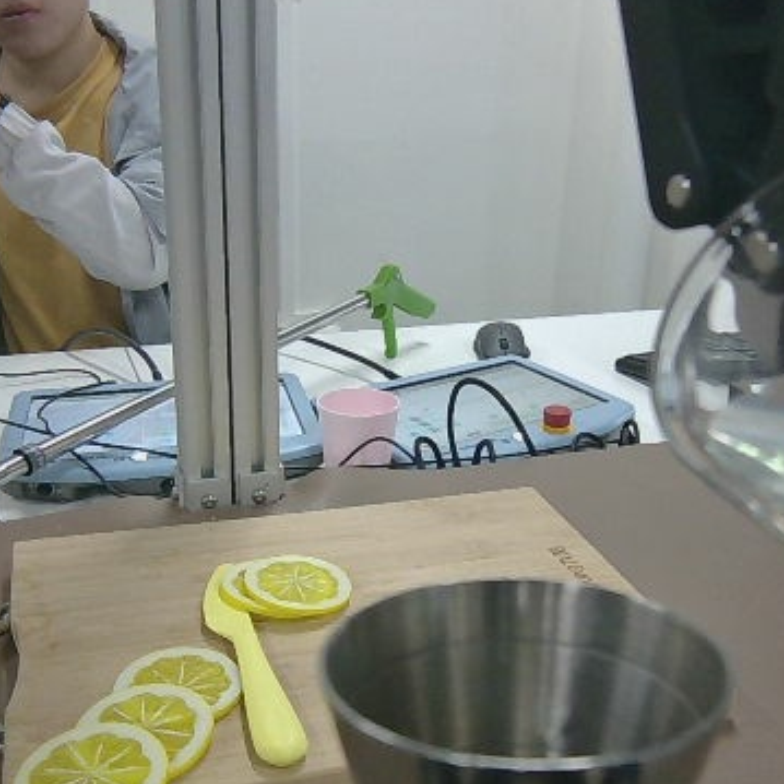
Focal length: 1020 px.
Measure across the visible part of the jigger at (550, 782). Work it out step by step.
Real size ≈ 4.6 cm
Opposite edges: (357, 782), (693, 782)
Size in the image = 693 − 357 = 336 px
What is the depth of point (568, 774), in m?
0.122
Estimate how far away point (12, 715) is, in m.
0.442
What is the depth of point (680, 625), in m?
0.161
